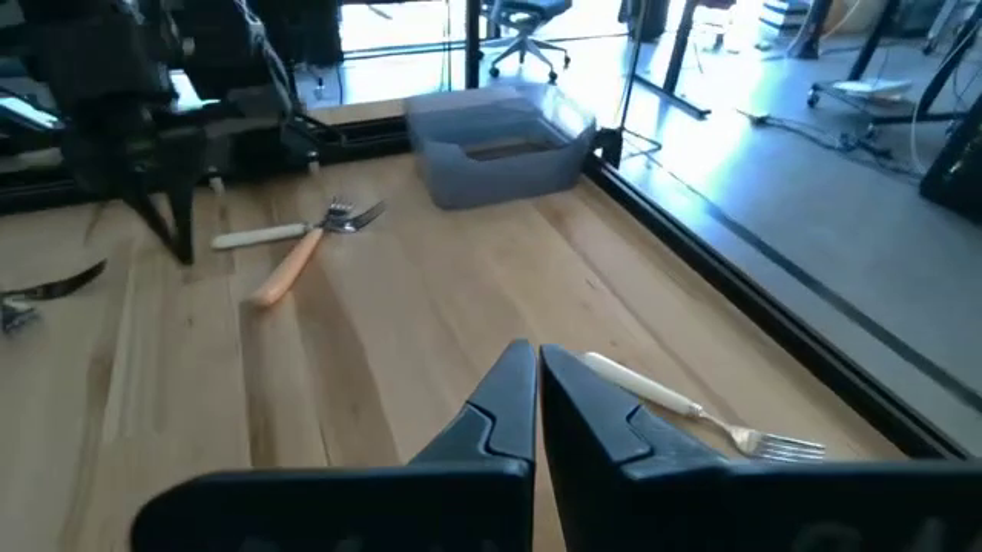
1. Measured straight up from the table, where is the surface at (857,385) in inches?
0.7 in.
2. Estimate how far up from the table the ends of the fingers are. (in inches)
8.5 in.
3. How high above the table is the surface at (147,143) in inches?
6.4 in.
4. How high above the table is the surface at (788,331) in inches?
0.6 in.
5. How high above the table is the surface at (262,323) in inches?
0.0 in.
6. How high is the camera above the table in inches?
11.8 in.
